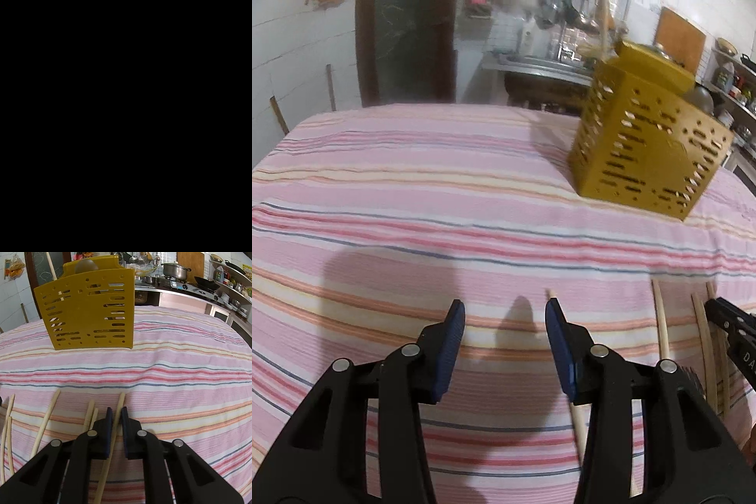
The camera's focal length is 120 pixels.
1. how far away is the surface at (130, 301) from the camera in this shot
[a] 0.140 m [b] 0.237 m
[a]
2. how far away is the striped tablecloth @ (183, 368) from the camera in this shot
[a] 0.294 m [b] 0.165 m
[b]
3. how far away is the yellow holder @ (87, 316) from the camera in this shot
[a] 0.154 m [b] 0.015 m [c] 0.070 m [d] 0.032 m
[a]
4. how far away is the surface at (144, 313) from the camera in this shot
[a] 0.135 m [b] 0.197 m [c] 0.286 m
[c]
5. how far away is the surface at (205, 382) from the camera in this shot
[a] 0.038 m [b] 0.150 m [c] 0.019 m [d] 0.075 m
[b]
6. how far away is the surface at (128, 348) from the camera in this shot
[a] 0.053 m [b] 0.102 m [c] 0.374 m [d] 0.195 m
[d]
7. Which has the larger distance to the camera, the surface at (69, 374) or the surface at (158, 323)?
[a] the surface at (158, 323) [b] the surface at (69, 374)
[a]
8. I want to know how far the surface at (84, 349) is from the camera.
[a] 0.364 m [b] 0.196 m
[b]
